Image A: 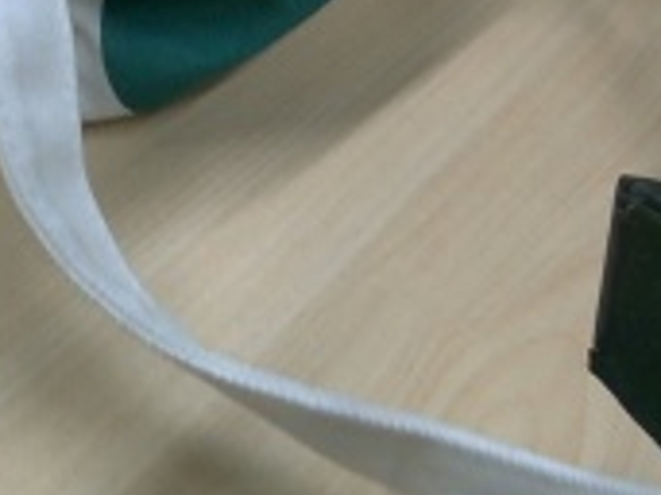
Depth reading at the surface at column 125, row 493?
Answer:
15.2 cm.
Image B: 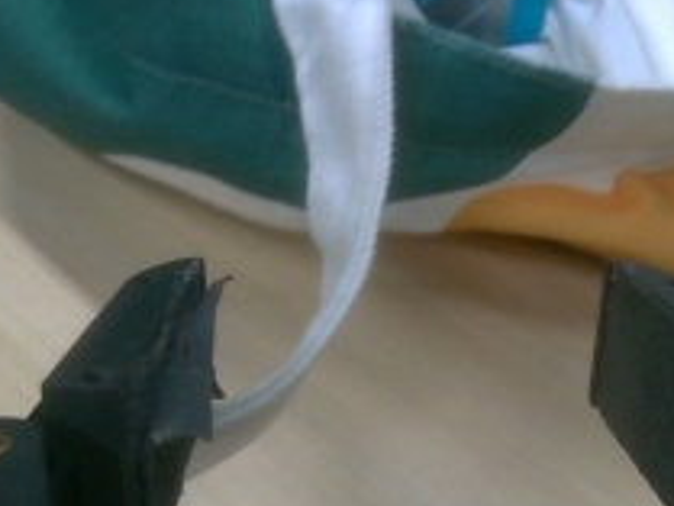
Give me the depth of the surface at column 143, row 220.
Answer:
22.0 cm.
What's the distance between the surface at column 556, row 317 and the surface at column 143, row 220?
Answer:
12.8 cm.
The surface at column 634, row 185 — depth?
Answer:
17.9 cm.
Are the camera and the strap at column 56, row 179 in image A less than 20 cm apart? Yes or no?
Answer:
Yes.
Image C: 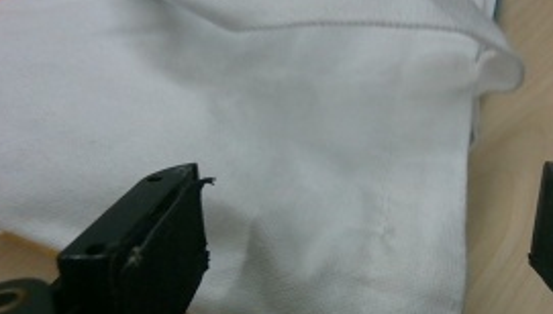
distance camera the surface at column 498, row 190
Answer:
18.4 cm.
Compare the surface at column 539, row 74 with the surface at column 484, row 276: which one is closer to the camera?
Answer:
The surface at column 484, row 276.
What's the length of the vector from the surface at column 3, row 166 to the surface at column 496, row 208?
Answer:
19.3 cm.
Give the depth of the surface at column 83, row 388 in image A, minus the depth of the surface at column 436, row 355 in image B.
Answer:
-2.8 cm.
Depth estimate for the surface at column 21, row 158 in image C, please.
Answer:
17.4 cm.
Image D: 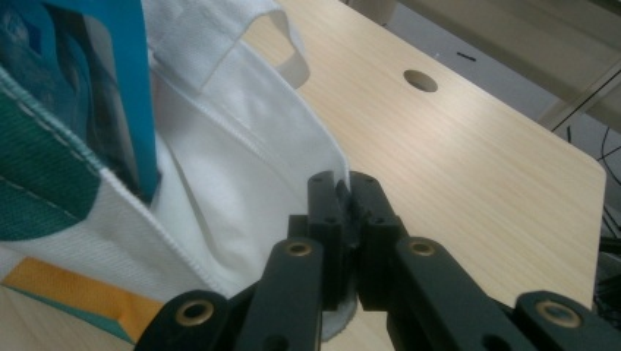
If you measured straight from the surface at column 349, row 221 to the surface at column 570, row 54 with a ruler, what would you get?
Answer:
162.8 cm.
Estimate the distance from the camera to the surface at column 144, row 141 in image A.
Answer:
20.3 cm.
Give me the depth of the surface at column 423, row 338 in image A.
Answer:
19.1 cm.
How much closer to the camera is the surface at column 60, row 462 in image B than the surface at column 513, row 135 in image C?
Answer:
13.4 cm.
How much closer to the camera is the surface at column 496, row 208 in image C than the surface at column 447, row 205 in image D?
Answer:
11.2 cm.
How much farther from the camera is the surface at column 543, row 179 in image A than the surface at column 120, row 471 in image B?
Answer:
16.8 cm.
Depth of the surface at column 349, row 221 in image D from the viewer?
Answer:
9.1 cm.
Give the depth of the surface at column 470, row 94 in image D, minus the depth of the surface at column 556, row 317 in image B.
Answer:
24.7 cm.
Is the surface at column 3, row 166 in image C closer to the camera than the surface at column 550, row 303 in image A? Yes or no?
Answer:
Yes.
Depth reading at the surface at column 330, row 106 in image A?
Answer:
22.9 cm.
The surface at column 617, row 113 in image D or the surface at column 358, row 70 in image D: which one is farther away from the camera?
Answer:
The surface at column 617, row 113 in image D.
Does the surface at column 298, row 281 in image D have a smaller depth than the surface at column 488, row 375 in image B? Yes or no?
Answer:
Yes.
